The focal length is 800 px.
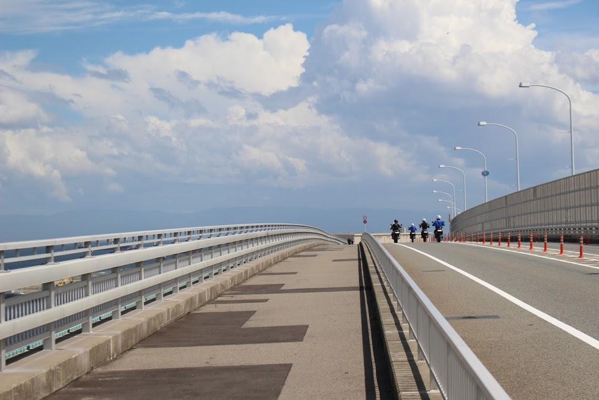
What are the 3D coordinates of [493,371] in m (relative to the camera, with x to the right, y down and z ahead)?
(1.93, 1.70, 7.99)

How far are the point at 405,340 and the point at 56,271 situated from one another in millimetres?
3728

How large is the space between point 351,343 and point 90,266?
3.56m

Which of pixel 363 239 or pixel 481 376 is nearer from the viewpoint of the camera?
pixel 481 376

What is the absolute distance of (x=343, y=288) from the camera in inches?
711

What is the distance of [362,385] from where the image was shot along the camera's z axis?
26.2 ft

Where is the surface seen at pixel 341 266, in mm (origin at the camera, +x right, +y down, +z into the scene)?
(1373, 2176, 26297)

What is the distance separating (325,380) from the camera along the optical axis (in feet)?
27.1

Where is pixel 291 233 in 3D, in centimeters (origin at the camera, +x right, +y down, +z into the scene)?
(-37, 158, 3791)

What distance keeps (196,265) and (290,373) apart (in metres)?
6.80

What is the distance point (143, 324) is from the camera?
35.5 feet

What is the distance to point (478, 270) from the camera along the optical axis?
69.2 ft

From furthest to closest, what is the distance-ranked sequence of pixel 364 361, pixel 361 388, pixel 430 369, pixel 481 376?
pixel 364 361 → pixel 361 388 → pixel 430 369 → pixel 481 376

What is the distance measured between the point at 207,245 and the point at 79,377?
26.3 feet

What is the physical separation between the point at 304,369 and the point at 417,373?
2118 millimetres

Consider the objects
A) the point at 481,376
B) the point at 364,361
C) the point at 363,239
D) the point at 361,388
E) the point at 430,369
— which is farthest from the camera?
the point at 363,239

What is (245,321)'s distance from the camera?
12930 millimetres

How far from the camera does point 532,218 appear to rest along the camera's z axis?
5141 cm

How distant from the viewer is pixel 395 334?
9.17 metres

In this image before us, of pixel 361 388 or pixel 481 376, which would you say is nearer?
pixel 481 376

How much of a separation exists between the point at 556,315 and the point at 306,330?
3.72 m

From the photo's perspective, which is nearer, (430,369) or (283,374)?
(430,369)

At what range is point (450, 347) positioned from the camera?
16.8ft
